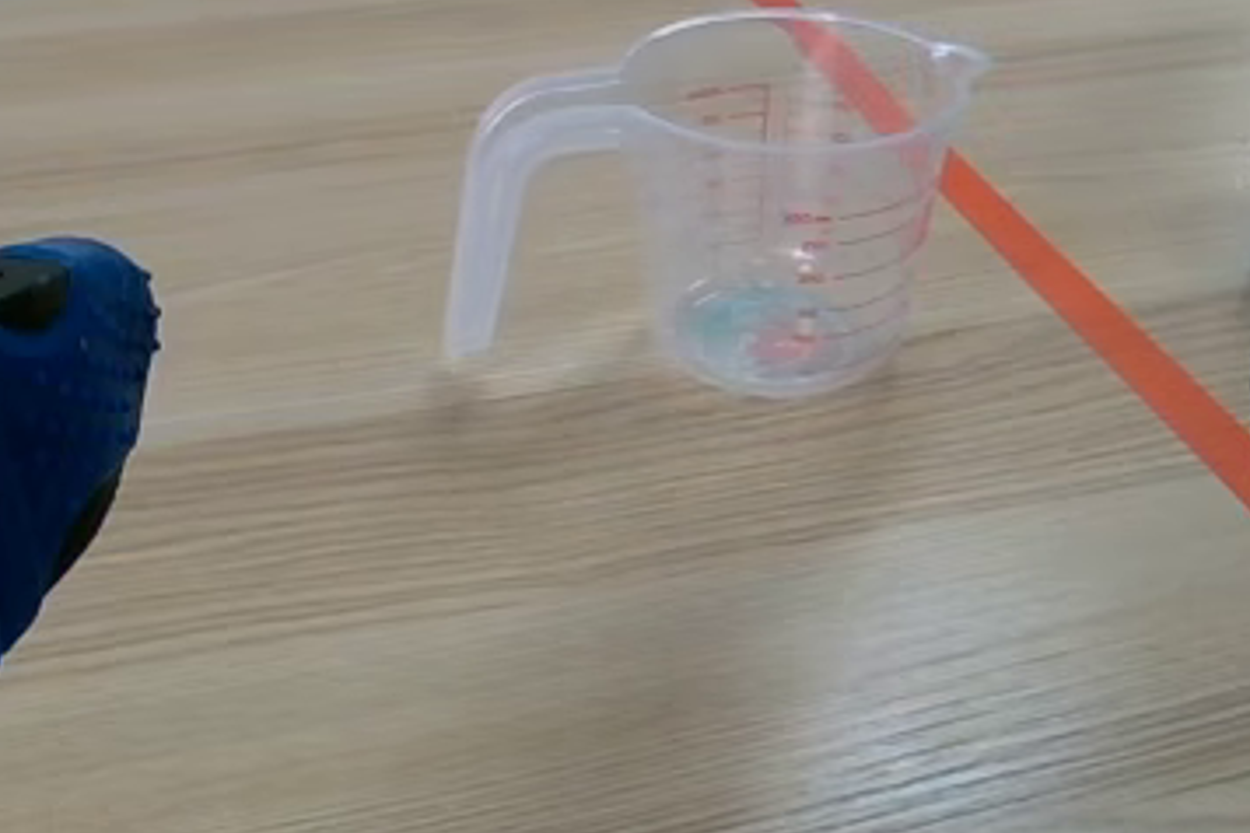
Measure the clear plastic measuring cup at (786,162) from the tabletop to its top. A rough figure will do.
The clear plastic measuring cup at (786,162) stands 3 inches high.
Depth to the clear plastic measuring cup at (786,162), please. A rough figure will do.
The clear plastic measuring cup at (786,162) sits 13 inches from the camera.
